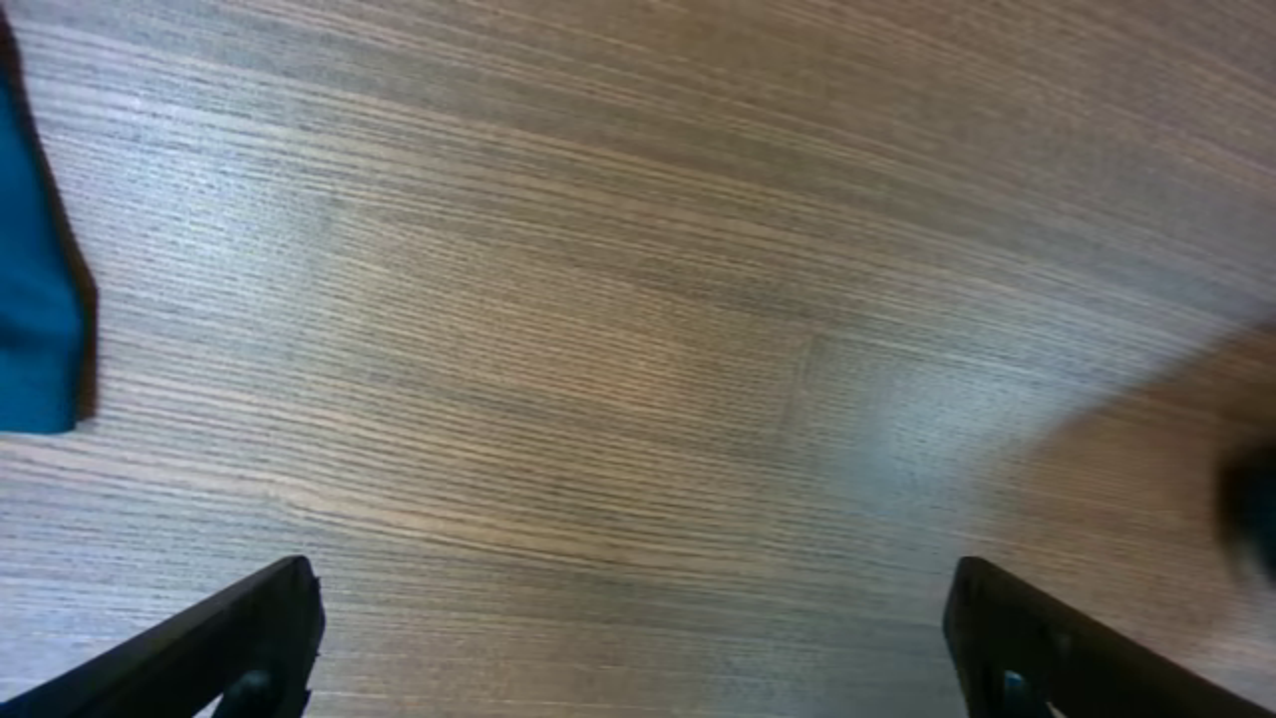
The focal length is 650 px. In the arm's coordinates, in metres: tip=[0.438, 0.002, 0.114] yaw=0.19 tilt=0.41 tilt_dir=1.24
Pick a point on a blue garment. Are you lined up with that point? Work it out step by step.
Blue garment: at (42, 310)
Spot straight below the gripper: (556, 423)
Offset right in the image ≈ -0.140 m
Offset up in the image ≈ 0.038 m
Image right, in the arm's axes = (cos(yaw), sin(yaw)) = (cos(0.19), sin(0.19)) = (0.982, 0.189)
Image up, in the arm's axes = (-sin(yaw), cos(yaw)) = (-0.189, 0.982)
Move = offset right × image right + offset up × image up = -0.140 × (0.982, 0.189) + 0.038 × (-0.189, 0.982) = (-0.145, 0.011) m
Target = tip + move = (0.438, 0.002) + (-0.145, 0.011) = (0.293, 0.013) m
Distance to move = √((-0.145)² + 0.011²) = 0.145 m
Lined up (within 0.02 m)? 0.145 ≥ 0.02, so no
